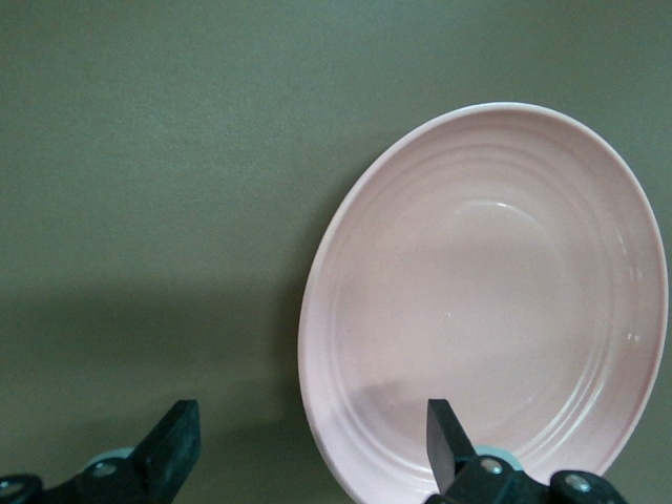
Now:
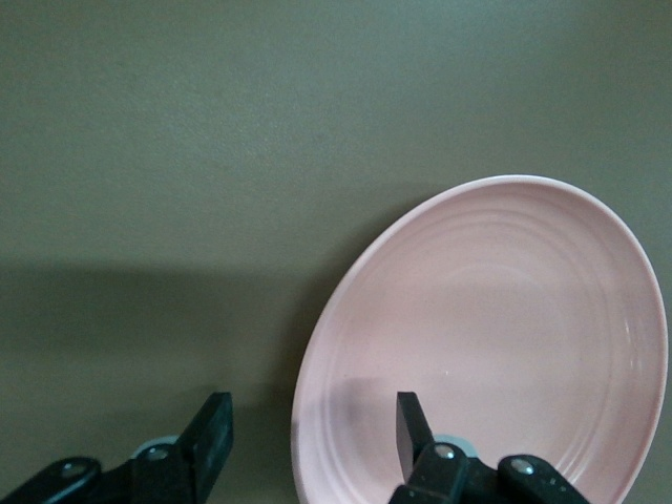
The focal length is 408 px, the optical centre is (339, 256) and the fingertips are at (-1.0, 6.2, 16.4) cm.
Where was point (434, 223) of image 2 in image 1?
[408, 168]
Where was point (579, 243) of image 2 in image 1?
[564, 170]
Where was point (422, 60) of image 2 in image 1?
[374, 7]
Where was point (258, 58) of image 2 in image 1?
[209, 28]
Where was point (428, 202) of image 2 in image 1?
[396, 145]
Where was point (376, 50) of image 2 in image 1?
[326, 4]
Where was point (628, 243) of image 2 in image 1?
[613, 163]
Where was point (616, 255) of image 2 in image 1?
[603, 175]
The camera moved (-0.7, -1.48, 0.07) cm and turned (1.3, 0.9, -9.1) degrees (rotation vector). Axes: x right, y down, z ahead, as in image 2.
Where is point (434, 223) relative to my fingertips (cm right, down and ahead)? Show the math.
In image 1: (408, 168)
Lens distortion: small
With the camera's turn undone = (408, 168) rotated by (-1.3, -0.9, 9.1) degrees = (413, 189)
Parallax in y = 189 - 223 = -34 px
Pixels from centre = 189 - 256 = -67 px
Depth = (focal length * move down - pixels from centre * move ahead) / parallax = (408 * (-1.48) - (-67) * 0.07) / (-34) = (-603.84 - (-4.69)) / (-34) = -599.15 / (-34) = 17.6 cm
Right of the camera = (x - centre x) * depth / focal length = (434 - 339) * 17.6 / 408 = 4.1 cm
Down from the camera = (y - centre y) * depth / focal length = (223 - 256) * 17.6 / 408 = -1.4 cm
From the fingertips = (right, down, depth) - fingertips = (4.1, -1.4, 17.6) - (-1.0, 6.2, 16.4) = (5.1, -7.6, 1.2) cm
Between the fingers? no
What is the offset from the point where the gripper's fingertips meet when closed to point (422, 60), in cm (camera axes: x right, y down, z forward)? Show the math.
In image 1: (374, 7)
Lens distortion: small
With the camera's turn undone = (374, 7) rotated by (-1.3, -0.9, 9.1) degrees = (405, 28)
Parallax in y = 28 - 60 = -32 px
Pixels from centre = 28 - 256 = -228 px
Depth = (focal length * move down - pixels from centre * move ahead) / parallax = (408 * (-1.48) - (-228) * 0.07) / (-32) = (-603.84 - (-15.96)) / (-32) = -587.88 / (-32) = 18.4 cm
Right of the camera = (x - centre x) * depth / focal length = (422 - 339) * 18.4 / 408 = 3.7 cm
Down from the camera = (y - centre y) * depth / focal length = (60 - 256) * 18.4 / 408 = -8.8 cm
From the fingertips = (right, down, depth) - fingertips = (3.7, -8.8, 18.4) - (-1.0, 6.2, 16.4) = (4.7, -15.0, 2.0) cm
Between the fingers? no
